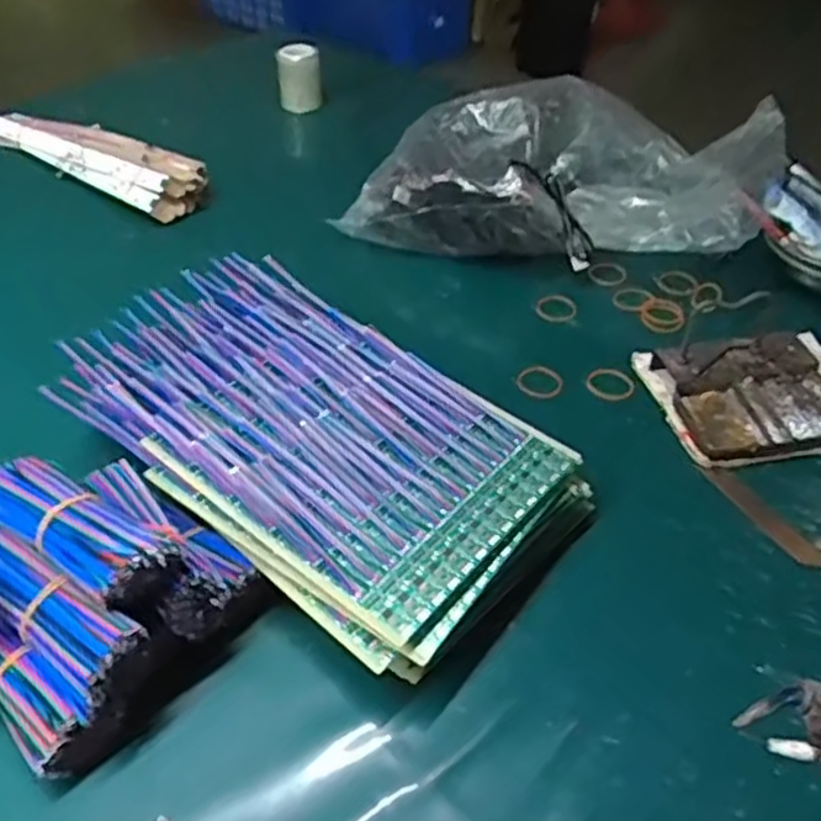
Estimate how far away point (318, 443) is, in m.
0.465
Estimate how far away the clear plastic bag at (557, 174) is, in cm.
74.1
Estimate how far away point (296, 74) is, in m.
0.956
